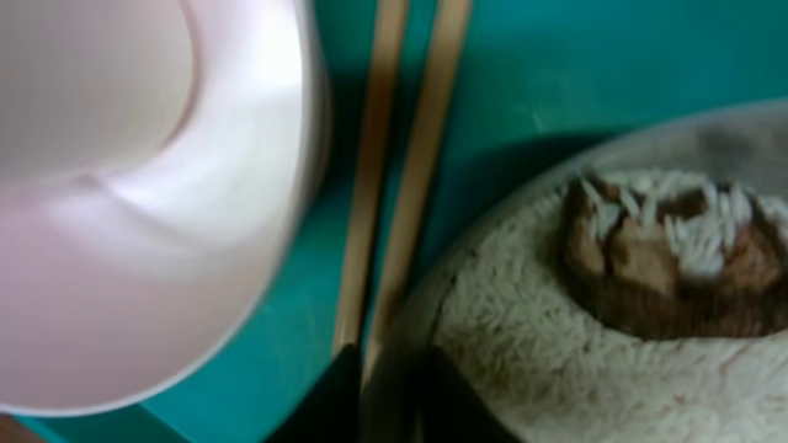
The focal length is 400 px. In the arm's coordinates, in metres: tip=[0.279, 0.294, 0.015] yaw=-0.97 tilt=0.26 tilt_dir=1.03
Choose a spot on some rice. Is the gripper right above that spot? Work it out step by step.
Rice: pixel (579, 383)
Where the gripper would land: (395, 340)
Error right in the picture ~ 0.045 m
Error up in the picture ~ -0.003 m
Picture right, in the arm's axes = (cos(yaw), sin(yaw)) = (cos(-0.97), sin(-0.97)) = (0.565, -0.825)
Picture up, in the arm's axes = (-sin(yaw), cos(yaw)) = (0.825, 0.565)
Move = error right * picture right + error up * picture up = 0.045 * (0.565, -0.825) + (-0.003) * (0.825, 0.565) = (0.023, -0.039) m
New position = tip + move = (0.279, 0.294) + (0.023, -0.039) = (0.302, 0.255) m
Length of the move = sqrt(0.023**2 + (-0.039)**2) = 0.045 m
Lined up (within 0.02 m)? 0.045 >= 0.02, so no
